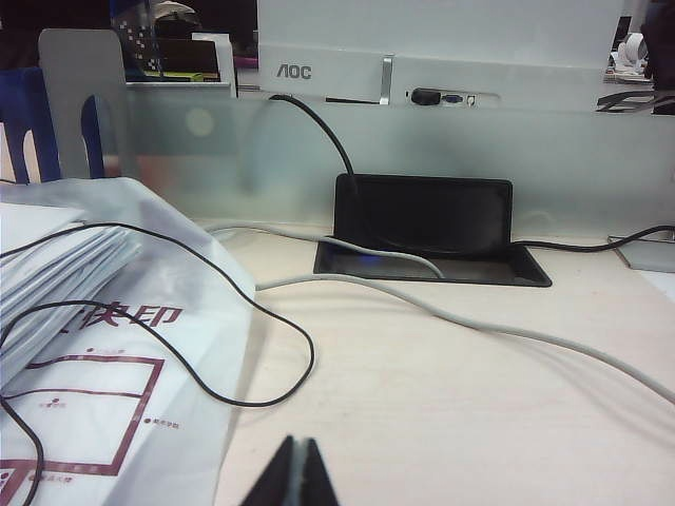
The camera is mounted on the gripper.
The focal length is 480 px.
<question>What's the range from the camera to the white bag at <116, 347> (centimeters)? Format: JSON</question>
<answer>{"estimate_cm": 34.9}</answer>
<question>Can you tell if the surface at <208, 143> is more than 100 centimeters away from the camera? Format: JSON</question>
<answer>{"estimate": false}</answer>
